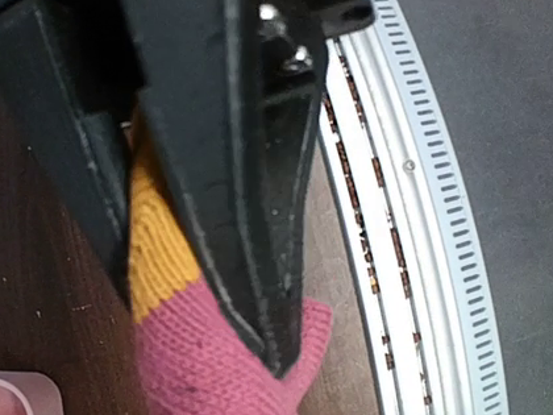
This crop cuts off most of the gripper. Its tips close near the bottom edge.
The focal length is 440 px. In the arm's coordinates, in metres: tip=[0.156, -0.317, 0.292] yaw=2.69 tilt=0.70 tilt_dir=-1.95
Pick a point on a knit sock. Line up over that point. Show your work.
Knit sock: at (223, 414)
Spot straight below the gripper: (242, 321)
Error right in the image ~ 0.002 m
Error up in the image ~ 0.007 m (measured parallel to the ground, though from here the point appears below the landing spot)
Image right, in the arm's axes = (cos(yaw), sin(yaw)) = (cos(2.69), sin(2.69)) = (-0.900, 0.436)
Image up, in the arm's axes = (-sin(yaw), cos(yaw)) = (-0.436, -0.900)
Move = error right * image right + error up * image up = 0.002 * (-0.900, 0.436) + 0.007 * (-0.436, -0.900) = (-0.005, -0.005) m
New position = tip + move = (0.156, -0.317) + (-0.005, -0.005) = (0.151, -0.322) m
Distance to move = sqrt((-0.005)**2 + (-0.005)**2) = 0.007 m
Already lined up (within 0.02 m)? 0.007 < 0.02, so yes
